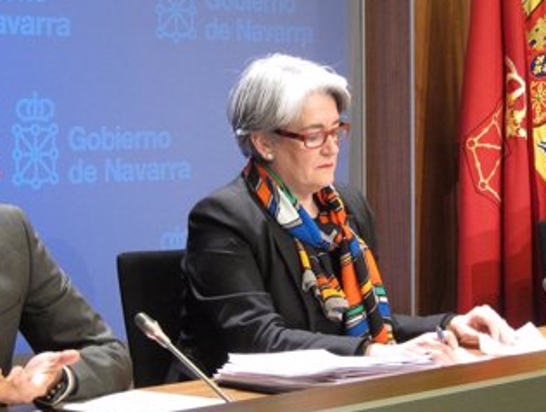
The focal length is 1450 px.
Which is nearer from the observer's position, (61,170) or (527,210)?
(61,170)

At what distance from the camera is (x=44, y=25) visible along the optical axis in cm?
419

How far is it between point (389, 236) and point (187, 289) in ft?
6.09

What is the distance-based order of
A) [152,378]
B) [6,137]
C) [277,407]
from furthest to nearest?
[6,137]
[152,378]
[277,407]

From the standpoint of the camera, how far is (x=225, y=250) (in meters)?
3.20

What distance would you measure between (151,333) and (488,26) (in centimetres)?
296

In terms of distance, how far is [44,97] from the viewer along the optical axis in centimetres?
418

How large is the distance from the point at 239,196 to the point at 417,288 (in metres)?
2.00

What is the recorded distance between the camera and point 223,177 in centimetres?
477

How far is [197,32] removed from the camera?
4.64 metres

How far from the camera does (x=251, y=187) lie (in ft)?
10.9

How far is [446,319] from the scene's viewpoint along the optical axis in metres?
3.38

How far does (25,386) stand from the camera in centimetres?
236

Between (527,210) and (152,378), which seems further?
(527,210)

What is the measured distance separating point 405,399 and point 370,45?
3.48 metres

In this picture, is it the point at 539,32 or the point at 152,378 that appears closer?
the point at 152,378

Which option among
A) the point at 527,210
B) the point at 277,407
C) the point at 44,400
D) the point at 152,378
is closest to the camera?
the point at 277,407

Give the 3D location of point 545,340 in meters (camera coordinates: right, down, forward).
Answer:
(0.58, 0.29, 3.09)

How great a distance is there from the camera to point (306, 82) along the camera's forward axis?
11.0 ft

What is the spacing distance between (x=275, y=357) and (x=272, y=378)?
0.48 feet

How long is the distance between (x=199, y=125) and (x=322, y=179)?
55.3 inches

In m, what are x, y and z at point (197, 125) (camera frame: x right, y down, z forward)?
(-0.24, -0.26, 4.67)

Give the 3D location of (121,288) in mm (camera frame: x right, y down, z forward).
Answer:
(-349, 190, 3344)
